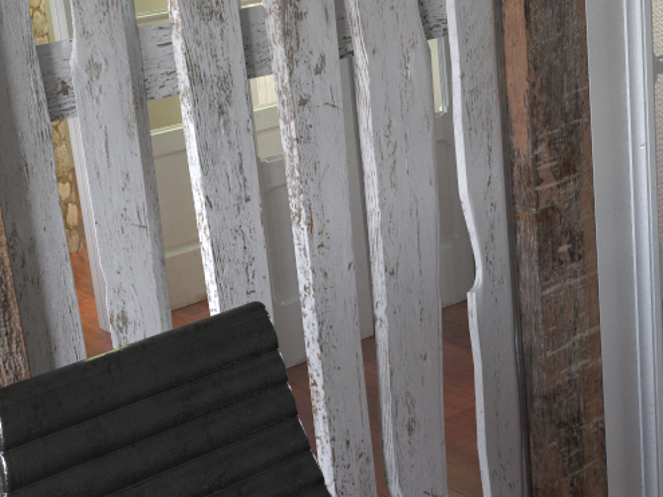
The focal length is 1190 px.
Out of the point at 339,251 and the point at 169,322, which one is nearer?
the point at 169,322

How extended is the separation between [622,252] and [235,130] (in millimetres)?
1025

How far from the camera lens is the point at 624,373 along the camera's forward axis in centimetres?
268

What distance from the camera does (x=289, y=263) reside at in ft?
13.3

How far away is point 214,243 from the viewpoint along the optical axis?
1.99 meters

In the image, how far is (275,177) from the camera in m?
3.92

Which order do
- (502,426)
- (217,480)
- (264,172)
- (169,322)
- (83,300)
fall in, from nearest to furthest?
(217,480)
(169,322)
(502,426)
(264,172)
(83,300)

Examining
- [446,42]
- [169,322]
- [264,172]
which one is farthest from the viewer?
[446,42]

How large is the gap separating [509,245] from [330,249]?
48 cm

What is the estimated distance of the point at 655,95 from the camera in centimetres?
268

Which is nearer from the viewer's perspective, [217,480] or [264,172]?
[217,480]

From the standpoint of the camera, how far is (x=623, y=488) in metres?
2.74

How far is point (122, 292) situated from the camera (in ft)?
6.20

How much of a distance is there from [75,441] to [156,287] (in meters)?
0.48

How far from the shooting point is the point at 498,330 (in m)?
2.46

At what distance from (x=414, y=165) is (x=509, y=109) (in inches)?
10.8

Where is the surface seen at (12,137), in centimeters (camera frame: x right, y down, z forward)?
(-47, -16, 172)

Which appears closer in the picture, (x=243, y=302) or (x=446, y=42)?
(x=243, y=302)

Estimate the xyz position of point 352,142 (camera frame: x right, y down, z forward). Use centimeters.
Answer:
(7, -37, 411)

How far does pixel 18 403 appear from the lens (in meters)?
1.44

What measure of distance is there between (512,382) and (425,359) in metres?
0.27

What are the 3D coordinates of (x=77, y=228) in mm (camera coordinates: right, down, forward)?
(-1243, -98, 5725)

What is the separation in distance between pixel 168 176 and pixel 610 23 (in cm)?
254
